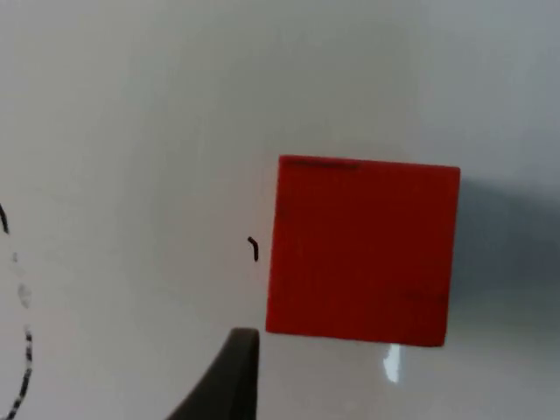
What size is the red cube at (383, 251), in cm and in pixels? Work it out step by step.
Physical span ≈ 4.7 cm
Edges: (273, 242), (451, 257)
Apparent span = √((451 − 273)² + (257 − 242)²) = 179 px
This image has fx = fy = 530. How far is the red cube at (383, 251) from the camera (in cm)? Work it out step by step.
Depth = focal length × physical span / apparent span = 530 × 4.7 / 179 = 13.9 cm
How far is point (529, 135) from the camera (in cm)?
18.8
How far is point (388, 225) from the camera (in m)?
0.141
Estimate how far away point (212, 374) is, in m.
0.093
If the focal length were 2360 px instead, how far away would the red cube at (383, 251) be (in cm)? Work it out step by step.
Depth = focal length × physical span / apparent span = 2360 × 4.7 / 179 = 62.0 cm
